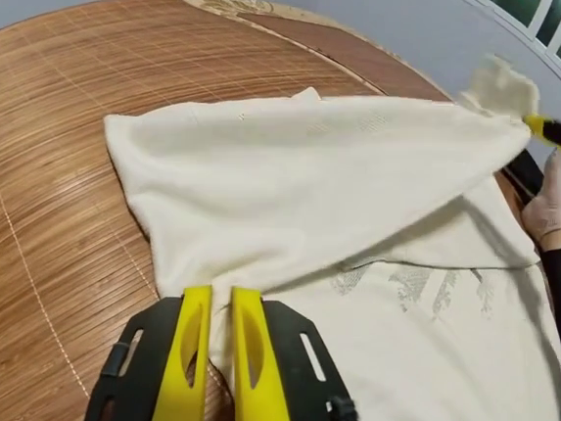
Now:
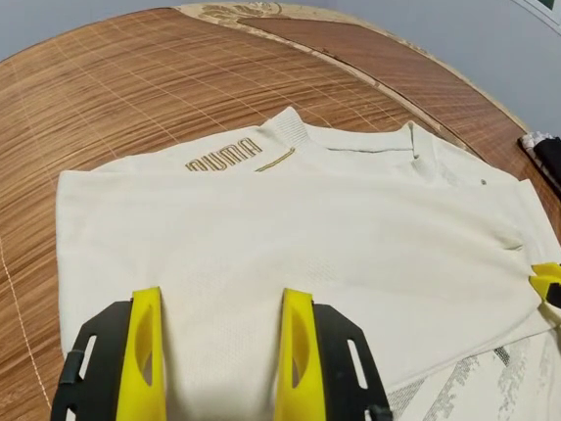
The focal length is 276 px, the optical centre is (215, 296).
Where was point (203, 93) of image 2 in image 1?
[230, 70]
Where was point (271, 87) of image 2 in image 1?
[284, 73]
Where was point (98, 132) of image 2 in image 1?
[145, 86]
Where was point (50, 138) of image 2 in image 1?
[93, 86]
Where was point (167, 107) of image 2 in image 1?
[203, 75]
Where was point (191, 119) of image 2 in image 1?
[228, 87]
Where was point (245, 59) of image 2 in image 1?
[255, 48]
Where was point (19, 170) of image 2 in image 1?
[67, 107]
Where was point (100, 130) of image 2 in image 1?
[146, 85]
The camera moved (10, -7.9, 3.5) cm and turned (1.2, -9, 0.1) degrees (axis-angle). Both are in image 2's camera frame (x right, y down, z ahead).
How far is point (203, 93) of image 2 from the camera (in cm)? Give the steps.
Same point in image 1: (230, 70)
Lens distortion: too large to triangulate
Depth by eye ≈ 33.6 cm
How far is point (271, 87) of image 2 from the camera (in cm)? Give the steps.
Same point in image 1: (284, 73)
Lens distortion: too large to triangulate
Depth by eye ≈ 34.8 cm
